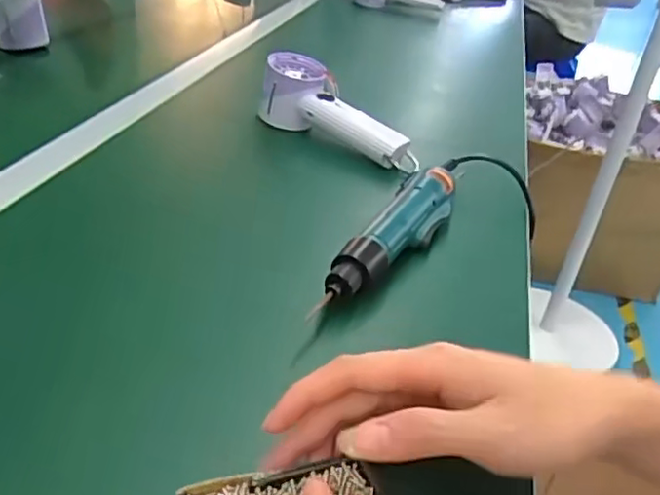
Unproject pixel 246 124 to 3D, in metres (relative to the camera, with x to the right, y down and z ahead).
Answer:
(-0.091, -0.133, 0.677)

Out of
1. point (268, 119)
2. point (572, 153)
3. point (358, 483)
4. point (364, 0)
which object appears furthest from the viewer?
point (572, 153)

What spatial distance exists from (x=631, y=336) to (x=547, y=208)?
0.43 m

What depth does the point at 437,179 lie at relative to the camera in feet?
1.78

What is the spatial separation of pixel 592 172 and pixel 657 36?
0.47 m

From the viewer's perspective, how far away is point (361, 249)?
0.45 metres

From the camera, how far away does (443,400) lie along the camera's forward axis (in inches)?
11.23

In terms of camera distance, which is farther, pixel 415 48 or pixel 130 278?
pixel 415 48

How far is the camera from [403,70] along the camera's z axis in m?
1.34

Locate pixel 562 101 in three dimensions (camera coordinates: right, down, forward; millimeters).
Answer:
(672, -423, 1875)

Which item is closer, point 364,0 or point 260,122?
point 260,122

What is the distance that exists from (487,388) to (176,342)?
0.48m

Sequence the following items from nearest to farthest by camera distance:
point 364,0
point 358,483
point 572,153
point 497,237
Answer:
point 358,483, point 497,237, point 364,0, point 572,153

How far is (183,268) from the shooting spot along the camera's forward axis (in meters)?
0.67

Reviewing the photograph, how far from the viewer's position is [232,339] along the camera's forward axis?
705mm

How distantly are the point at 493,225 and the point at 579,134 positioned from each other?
1387mm

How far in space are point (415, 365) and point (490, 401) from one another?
0.04 m

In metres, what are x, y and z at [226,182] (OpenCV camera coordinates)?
(-0.103, -0.065, 0.627)

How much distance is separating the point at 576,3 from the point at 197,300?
6.953 ft

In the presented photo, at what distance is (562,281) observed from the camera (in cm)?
172.6

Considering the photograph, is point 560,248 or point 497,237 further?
point 560,248

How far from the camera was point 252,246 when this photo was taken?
0.66 m

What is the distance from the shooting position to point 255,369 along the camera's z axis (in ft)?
2.35
